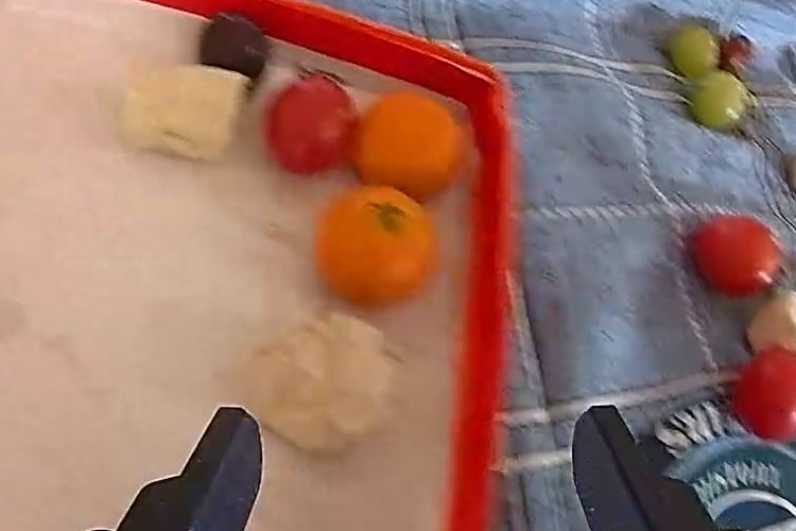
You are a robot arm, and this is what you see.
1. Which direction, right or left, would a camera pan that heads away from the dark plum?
right
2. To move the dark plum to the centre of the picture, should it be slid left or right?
right
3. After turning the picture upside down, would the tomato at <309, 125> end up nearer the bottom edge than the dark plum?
no
